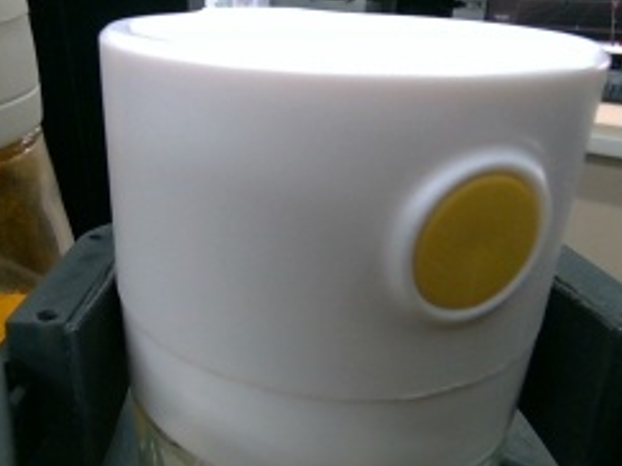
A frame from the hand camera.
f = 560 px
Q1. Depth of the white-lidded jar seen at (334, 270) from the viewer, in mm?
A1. approximately 54 millimeters

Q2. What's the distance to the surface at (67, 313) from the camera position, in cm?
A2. approximately 6.9 centimeters

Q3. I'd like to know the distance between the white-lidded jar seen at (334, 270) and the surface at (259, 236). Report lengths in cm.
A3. approximately 0.8 centimeters

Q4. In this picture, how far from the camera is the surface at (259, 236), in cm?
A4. approximately 5.3 centimeters

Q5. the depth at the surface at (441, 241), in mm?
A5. approximately 54 millimeters

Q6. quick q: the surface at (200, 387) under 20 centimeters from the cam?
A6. yes

